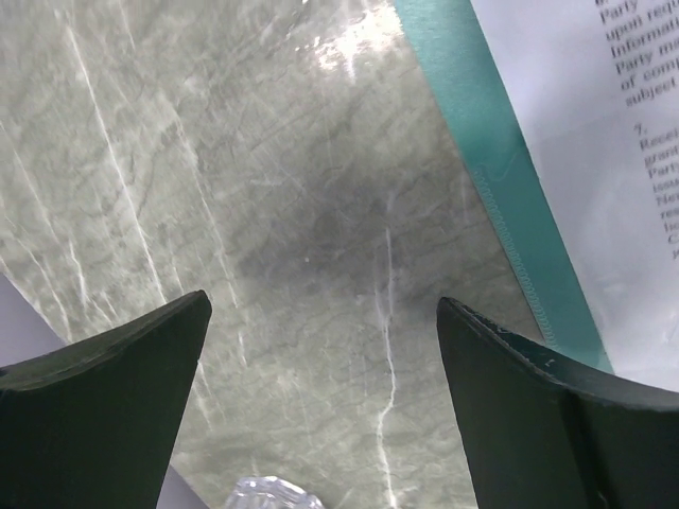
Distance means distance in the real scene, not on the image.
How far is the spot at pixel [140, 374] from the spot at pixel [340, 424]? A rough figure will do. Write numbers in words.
Twelve centimetres
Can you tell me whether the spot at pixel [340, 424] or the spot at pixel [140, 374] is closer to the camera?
The spot at pixel [140, 374]
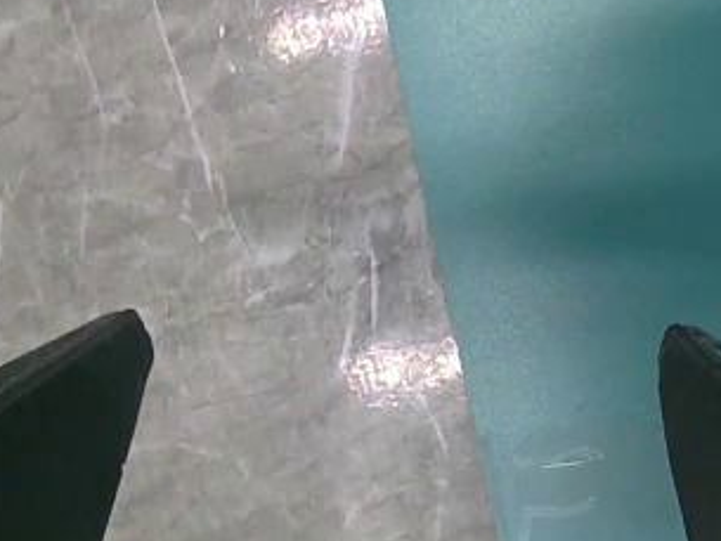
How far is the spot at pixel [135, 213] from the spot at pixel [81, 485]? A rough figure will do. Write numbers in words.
Thirteen centimetres
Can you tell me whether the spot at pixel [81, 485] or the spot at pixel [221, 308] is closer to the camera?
The spot at pixel [81, 485]
